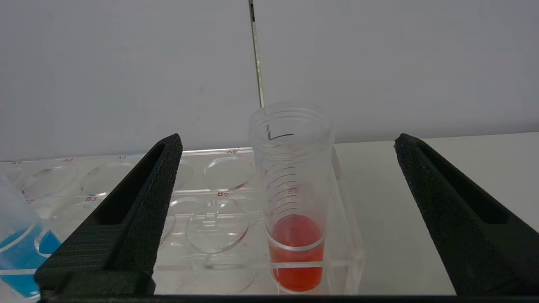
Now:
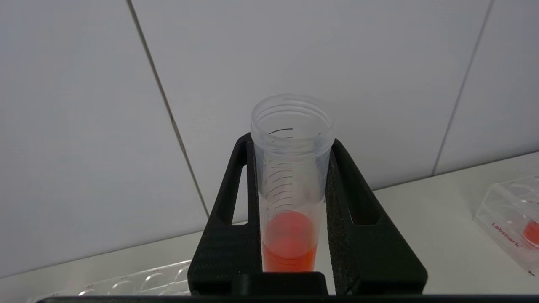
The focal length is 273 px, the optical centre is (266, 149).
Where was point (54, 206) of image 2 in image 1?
[46, 59]
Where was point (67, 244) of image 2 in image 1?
[65, 132]
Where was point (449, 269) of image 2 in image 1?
out of view
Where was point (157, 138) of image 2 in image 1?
out of view
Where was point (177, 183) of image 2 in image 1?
[223, 50]
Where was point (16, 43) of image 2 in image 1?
out of view
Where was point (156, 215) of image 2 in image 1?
[185, 106]
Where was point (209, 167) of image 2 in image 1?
[277, 26]
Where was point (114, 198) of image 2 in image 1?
[129, 61]
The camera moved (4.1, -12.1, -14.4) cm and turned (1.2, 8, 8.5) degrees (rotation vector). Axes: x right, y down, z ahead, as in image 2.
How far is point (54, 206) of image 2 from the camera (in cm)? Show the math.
Match in image 1: (46, 59)
Lens distortion: small
With the camera's turn undone = (46, 59) rotated by (-1.2, -8, -8.5) degrees = (-36, 94)
Shift in y = 94 - 206 = -112 px
Pixels from centre = 94 - 149 = -55 px
Depth = (focal length × move down - pixels from centre × move ahead) / shift = (273 × (-12.1) - (-55) × (-14.4)) / (-112) = (-3303.3 - 792) / (-112) = -4095.3 / (-112) = 36.6 cm
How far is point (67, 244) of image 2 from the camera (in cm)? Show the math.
Match in image 1: (65, 132)
Lens distortion: small
With the camera's turn undone = (65, 132) rotated by (-1.2, -8, -8.5) degrees = (-1, 173)
Shift in y = 173 - 244 = -71 px
Pixels from centre = 173 - 149 = 24 px
Depth = (focal length × move down - pixels from centre × move ahead) / shift = (273 × (-12.1) - 24 × (-14.4)) / (-71) = (-3303.3 - (-345.6)) / (-71) = -2957.7 / (-71) = 41.7 cm
